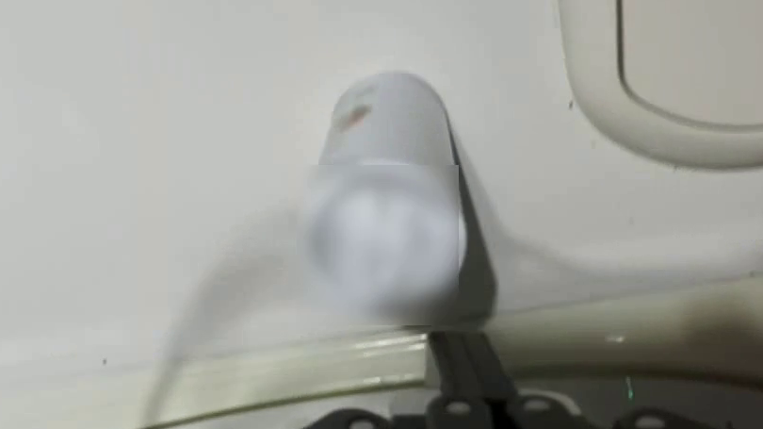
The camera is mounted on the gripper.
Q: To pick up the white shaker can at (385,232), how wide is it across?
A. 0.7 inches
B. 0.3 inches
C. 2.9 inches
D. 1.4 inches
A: D
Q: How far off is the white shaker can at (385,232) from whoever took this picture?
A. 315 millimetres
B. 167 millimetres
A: B
